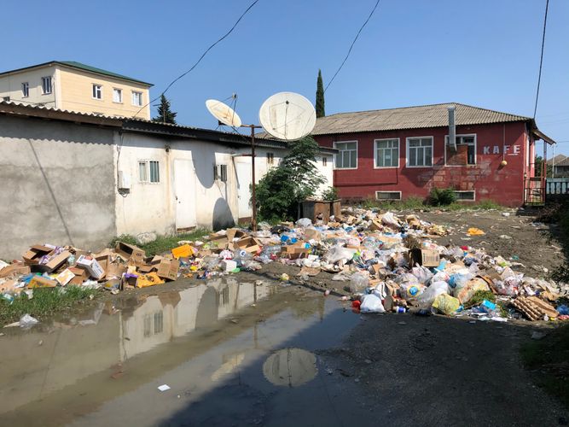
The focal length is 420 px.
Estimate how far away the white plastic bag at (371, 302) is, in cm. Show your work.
Edge pixels: (359, 309), (385, 309)
Actual size ≈ 36.8 cm
Apparent size = 385 - 359 = 26 px
Depth = focal length × actual size / apparent size = 420 × 36.8 / 26 = 594.5 cm
